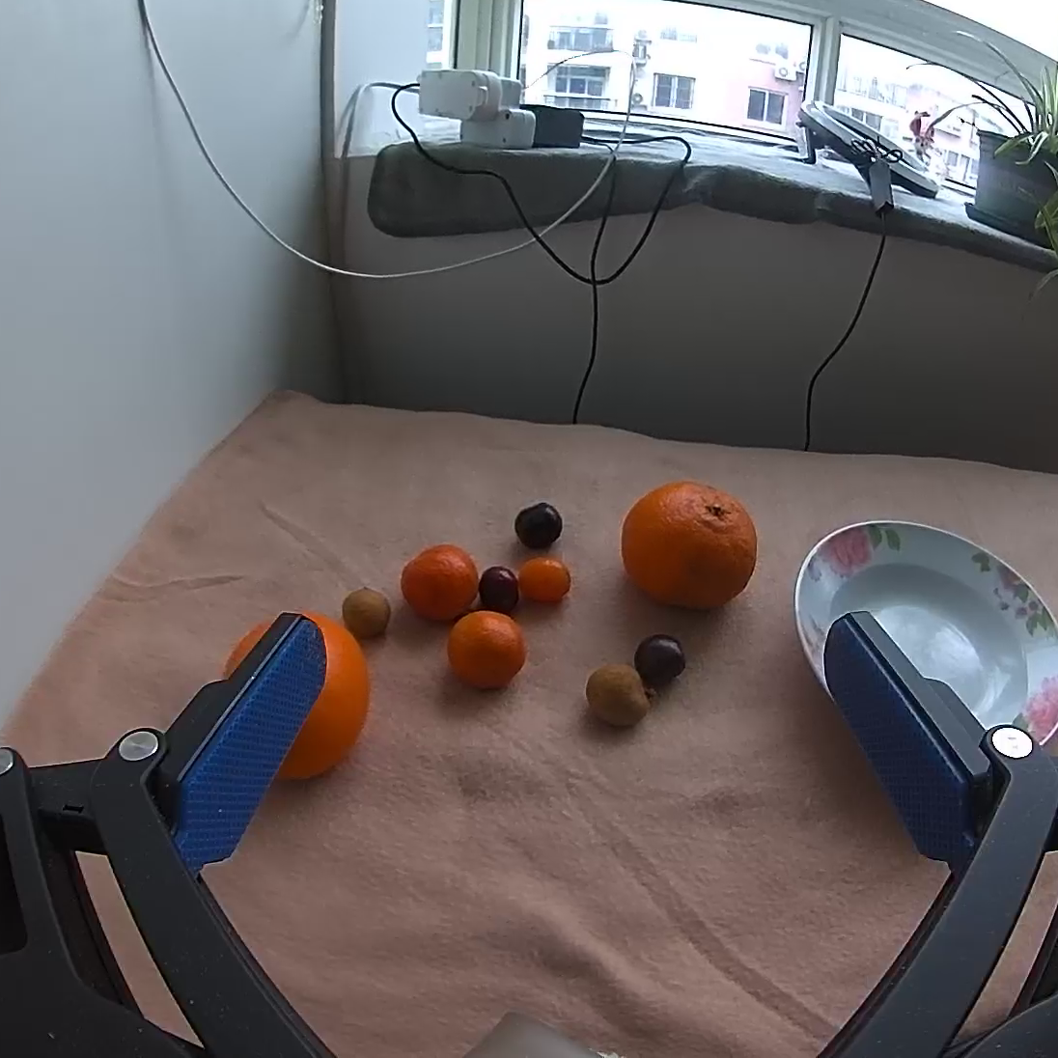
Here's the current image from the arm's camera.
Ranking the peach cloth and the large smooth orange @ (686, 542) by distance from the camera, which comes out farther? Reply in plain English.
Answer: The large smooth orange is further away.
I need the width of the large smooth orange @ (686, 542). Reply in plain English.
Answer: Probably around 7.2 cm.
